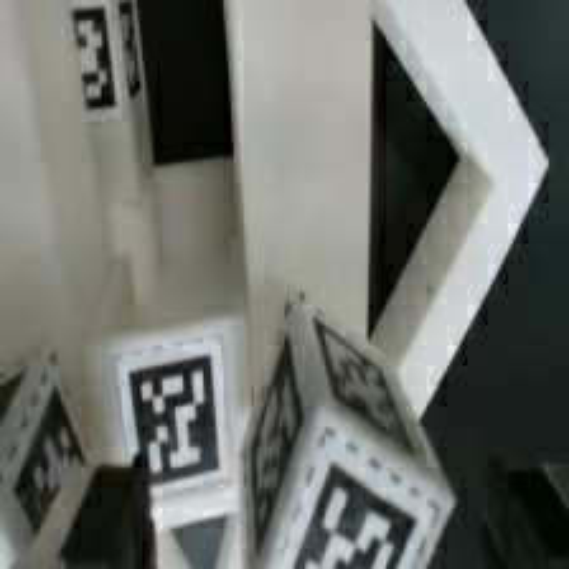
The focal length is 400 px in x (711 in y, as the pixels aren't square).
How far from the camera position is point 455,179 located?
203mm

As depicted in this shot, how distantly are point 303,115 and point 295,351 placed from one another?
0.030 metres

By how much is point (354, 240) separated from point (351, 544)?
4.0 centimetres

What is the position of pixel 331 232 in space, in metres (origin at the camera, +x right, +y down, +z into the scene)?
(0.010, -0.006, 0.096)

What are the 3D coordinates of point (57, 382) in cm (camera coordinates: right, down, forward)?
(-5.3, 1.3, 9.2)

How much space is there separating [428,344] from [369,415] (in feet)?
0.408

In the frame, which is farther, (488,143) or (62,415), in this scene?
(488,143)

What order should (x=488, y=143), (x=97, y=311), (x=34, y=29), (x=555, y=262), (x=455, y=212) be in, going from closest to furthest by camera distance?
(x=34, y=29) → (x=97, y=311) → (x=488, y=143) → (x=455, y=212) → (x=555, y=262)

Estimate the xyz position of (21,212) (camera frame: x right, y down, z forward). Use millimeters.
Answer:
(-56, -8, 85)

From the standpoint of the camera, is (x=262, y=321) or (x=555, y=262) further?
(x=555, y=262)

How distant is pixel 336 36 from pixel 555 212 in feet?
0.630

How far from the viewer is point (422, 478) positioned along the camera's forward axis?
7.5 cm

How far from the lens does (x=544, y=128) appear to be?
210 millimetres

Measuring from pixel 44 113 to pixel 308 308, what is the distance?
0.062m

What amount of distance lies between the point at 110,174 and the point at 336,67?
0.106m

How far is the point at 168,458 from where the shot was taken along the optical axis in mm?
105

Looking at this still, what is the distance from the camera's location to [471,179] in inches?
7.56

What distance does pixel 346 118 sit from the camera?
0.298 ft

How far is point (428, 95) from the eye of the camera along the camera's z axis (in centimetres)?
18.5

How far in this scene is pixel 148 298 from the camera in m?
0.170

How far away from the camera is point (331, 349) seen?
0.086m

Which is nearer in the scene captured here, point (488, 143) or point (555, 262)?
point (488, 143)

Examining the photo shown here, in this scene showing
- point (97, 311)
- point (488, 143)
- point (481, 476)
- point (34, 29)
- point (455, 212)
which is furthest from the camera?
point (481, 476)
